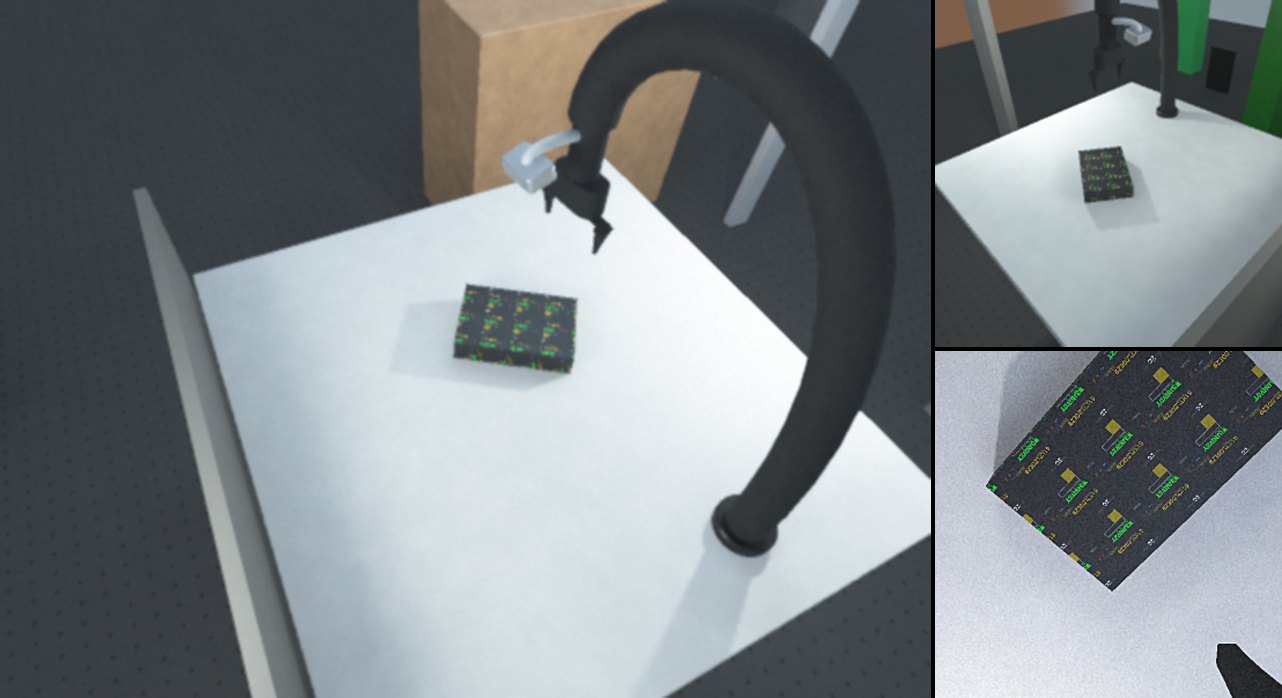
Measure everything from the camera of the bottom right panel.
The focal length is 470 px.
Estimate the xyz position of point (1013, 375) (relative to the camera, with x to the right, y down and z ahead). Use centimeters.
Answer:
(-8.0, -12.5, 38.5)

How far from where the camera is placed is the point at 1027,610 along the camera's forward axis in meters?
0.46

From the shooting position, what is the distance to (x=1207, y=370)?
1.170 feet

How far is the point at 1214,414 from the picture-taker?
1.209ft

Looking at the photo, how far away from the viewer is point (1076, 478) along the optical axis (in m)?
0.38

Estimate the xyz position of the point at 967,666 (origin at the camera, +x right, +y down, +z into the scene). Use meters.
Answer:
(-0.145, 0.146, 0.478)

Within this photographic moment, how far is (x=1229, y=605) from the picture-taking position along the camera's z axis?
47.9cm

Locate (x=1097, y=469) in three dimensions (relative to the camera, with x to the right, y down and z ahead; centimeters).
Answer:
(-0.9, -4.4, 37.4)

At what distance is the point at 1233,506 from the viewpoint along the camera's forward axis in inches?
17.49

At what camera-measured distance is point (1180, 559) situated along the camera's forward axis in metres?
0.46

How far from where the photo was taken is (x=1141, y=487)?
1.257 feet

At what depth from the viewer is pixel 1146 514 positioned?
1.284 feet
